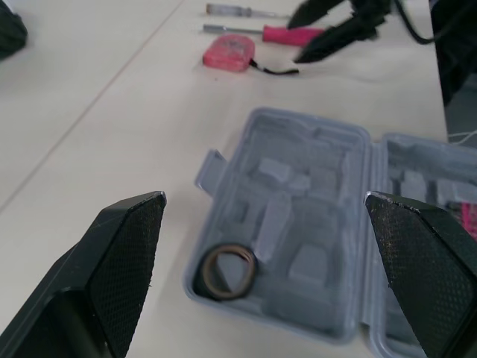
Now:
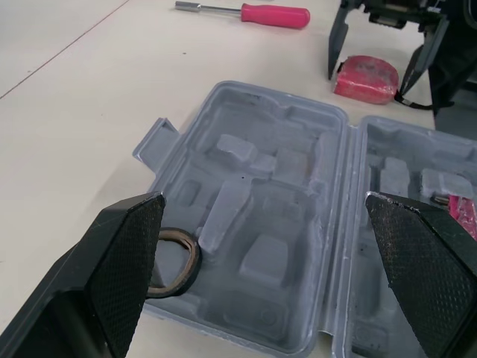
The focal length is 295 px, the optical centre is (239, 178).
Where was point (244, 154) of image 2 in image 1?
[283, 175]
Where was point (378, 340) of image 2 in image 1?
[406, 327]
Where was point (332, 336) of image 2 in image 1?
[369, 326]
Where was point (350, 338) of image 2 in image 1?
[384, 326]
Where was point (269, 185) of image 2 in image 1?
[305, 201]
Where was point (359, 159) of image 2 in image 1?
[382, 175]
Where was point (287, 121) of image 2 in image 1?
[315, 141]
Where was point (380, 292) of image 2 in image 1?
hidden
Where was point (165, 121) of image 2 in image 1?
[216, 152]
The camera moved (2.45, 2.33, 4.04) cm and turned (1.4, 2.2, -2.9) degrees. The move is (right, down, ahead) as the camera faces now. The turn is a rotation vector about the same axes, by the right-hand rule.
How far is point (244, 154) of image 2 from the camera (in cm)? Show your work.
In image 1: (283, 175)
Lens distortion: small
Without the rotation = (283, 175) rotated by (-1.4, -2.2, 2.9) degrees = (271, 184)
Shift in y = 184 − 154 = 30 px
Pixels from centre = 184 − 178 = 6 px
Depth = (focal length × move down − pixels from centre × move ahead) ÷ shift = (295 × 2.33 − 6 × 4.04) ÷ 30 = (687.35 − 24.24) ÷ 30 = 663.11 ÷ 30 = 22.1 cm
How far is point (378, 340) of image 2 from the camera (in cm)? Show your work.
In image 1: (406, 327)
Lens distortion: small
Without the rotation = (406, 327) rotated by (-1.4, -2.2, 2.9) degrees = (386, 341)
Shift in x = 386 − 378 = 8 px, too small to triangulate
Estimated depth ≈ 15.7 cm
